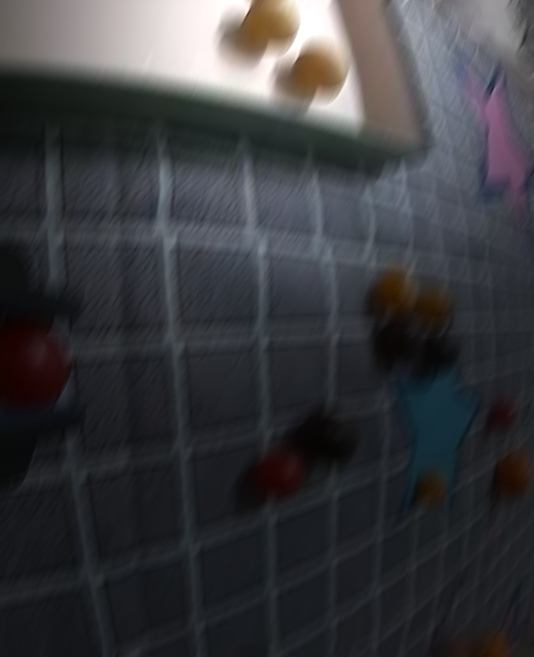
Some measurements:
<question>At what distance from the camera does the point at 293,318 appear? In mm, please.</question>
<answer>213 mm</answer>
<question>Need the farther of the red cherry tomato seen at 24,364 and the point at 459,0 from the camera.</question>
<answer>the point at 459,0</answer>
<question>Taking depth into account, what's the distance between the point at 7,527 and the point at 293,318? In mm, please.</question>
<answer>142 mm</answer>
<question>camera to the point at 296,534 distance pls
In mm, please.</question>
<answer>212 mm</answer>
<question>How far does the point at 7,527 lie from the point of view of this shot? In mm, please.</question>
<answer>126 mm</answer>
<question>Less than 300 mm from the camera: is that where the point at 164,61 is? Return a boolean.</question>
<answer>true</answer>
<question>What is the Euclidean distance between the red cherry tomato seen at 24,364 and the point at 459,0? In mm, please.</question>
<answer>1228 mm</answer>
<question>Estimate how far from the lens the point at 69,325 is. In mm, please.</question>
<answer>146 mm</answer>
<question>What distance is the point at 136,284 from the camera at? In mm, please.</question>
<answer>162 mm</answer>
